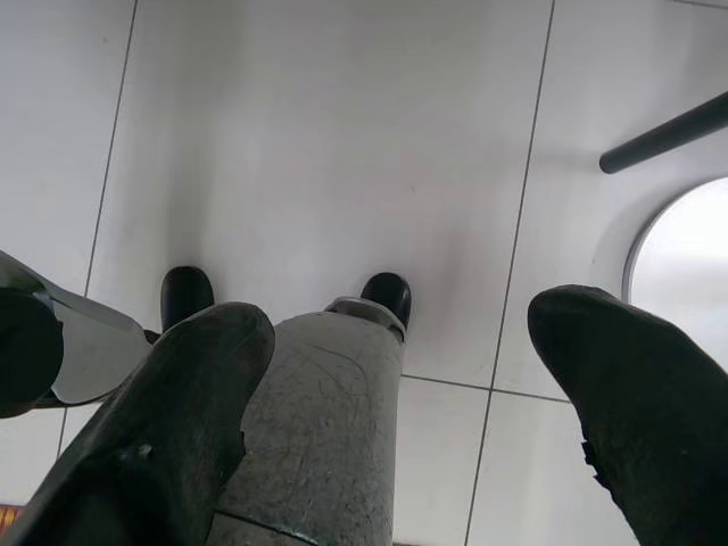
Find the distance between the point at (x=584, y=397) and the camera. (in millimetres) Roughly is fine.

84 mm.

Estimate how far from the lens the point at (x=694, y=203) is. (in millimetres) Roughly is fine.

577 mm.

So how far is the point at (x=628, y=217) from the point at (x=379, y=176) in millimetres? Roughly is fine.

328 mm.

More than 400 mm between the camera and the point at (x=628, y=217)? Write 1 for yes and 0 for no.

1

